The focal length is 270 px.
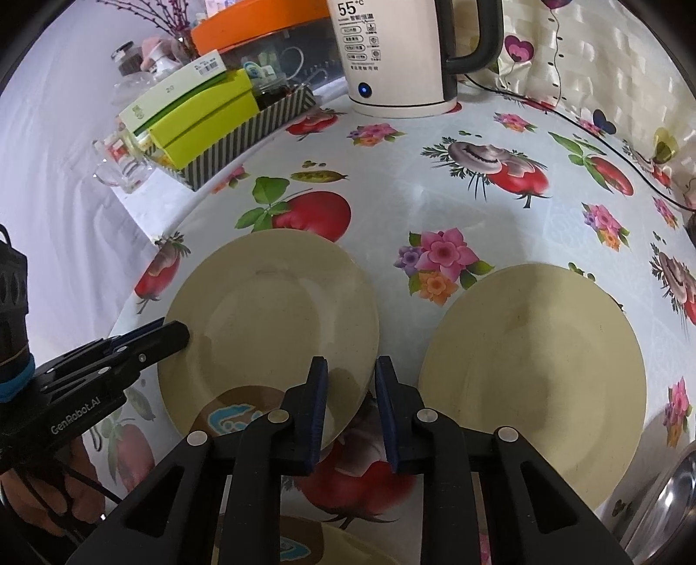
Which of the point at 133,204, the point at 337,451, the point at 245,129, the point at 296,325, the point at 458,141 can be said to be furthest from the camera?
the point at 133,204

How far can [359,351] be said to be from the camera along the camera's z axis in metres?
0.125

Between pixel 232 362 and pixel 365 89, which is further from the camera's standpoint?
pixel 365 89

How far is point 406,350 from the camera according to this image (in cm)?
13.9

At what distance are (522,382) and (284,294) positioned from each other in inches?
5.60

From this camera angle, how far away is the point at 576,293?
114 millimetres

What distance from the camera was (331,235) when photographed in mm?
186

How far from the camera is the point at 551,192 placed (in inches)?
6.60

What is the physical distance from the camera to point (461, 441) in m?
0.062

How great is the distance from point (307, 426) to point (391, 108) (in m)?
0.313

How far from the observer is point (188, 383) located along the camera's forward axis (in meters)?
0.141

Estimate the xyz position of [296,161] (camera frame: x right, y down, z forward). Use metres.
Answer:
(-0.051, -0.137, 0.244)

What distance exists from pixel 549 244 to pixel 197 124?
15.58 inches

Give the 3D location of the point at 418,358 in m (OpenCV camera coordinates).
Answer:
(0.038, 0.033, 0.136)

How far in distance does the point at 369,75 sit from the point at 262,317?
276 millimetres

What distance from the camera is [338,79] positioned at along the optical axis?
0.376 meters

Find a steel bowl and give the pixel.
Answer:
[666,509]
